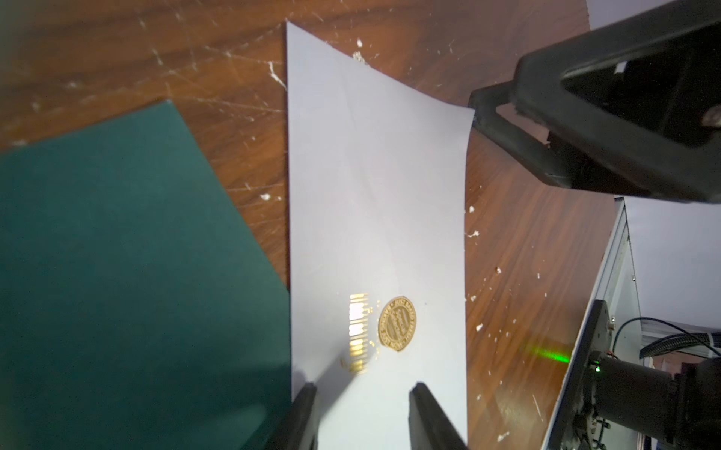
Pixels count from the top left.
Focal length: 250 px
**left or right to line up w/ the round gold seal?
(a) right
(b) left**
a

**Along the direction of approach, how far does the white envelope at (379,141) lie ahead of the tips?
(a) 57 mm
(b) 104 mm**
a

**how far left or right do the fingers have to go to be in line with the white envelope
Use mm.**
right 8 mm

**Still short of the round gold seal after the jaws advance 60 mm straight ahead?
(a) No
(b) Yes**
a

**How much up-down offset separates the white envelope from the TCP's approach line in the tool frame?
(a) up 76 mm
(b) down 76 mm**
a

